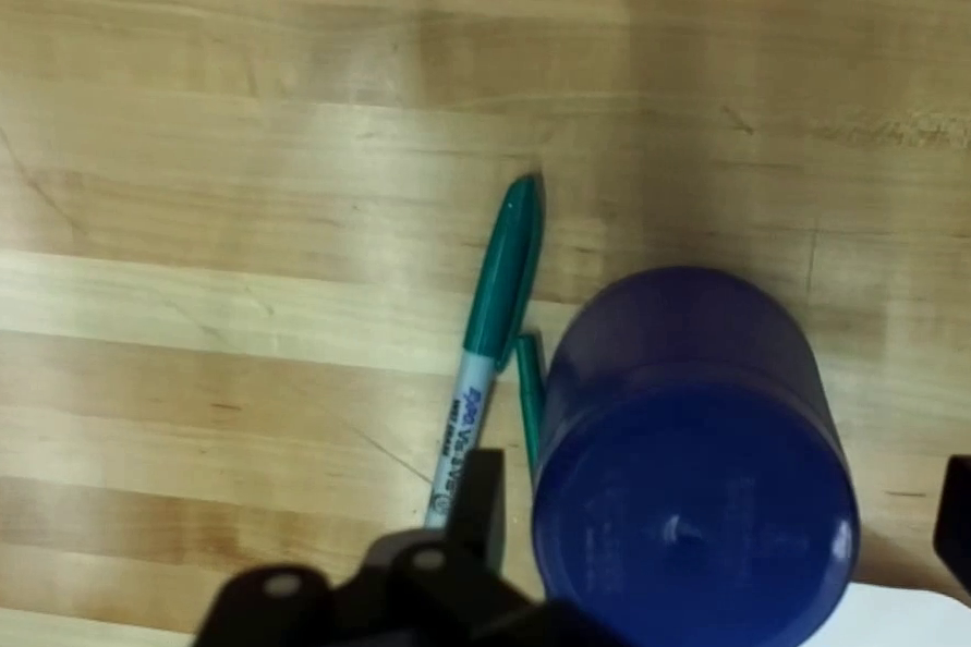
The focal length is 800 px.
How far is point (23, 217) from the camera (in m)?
0.248
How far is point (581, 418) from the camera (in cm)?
14.8
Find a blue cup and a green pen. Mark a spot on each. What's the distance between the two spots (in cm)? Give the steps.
Blue cup: at (695, 510), depth ≈ 14.5 cm
Green pen: at (517, 235), depth ≈ 22.5 cm
Offset across the image ≈ 7.6 cm
Depth offset = 22.5 − 14.5 = 8.0 cm
Straight-line distance = √(offset across the image² + depth offset²) = √(7.6² + 8.0²) = 11.0 cm
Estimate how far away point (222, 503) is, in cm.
26.7
